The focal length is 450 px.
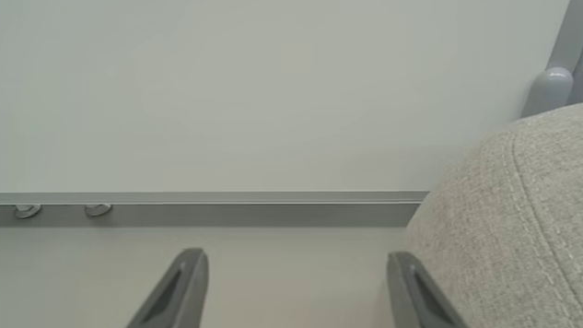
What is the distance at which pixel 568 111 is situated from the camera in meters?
0.22

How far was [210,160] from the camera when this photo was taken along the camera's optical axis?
0.54 m

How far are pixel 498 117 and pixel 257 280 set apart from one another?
330mm

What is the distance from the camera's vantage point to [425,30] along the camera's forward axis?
0.45 meters

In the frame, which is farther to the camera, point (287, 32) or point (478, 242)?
point (287, 32)

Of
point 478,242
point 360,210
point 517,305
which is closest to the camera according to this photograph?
point 517,305

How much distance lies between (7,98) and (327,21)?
1.151ft

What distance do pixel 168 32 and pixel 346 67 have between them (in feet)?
0.58

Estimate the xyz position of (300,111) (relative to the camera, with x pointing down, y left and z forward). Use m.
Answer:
(-0.055, -0.010, 0.497)

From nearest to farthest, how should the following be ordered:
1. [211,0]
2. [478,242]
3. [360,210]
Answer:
[478,242] < [211,0] < [360,210]

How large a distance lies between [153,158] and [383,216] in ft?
1.04

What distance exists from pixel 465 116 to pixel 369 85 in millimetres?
112

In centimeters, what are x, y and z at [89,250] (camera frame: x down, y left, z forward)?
(11.7, 27.4, 59.5)

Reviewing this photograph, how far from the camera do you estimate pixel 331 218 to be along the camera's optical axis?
0.63 meters

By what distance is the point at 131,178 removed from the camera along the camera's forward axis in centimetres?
55.5

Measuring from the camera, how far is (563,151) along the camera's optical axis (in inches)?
7.41

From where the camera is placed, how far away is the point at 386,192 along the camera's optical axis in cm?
55.9

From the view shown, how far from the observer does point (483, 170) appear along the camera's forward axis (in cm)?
21.2

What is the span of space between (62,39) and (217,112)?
167mm

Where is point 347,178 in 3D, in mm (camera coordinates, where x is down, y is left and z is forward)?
(18, -68, 548)

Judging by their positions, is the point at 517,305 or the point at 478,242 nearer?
the point at 517,305

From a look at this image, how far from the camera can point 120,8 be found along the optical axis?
1.434 ft

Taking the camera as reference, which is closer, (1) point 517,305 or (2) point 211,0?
(1) point 517,305
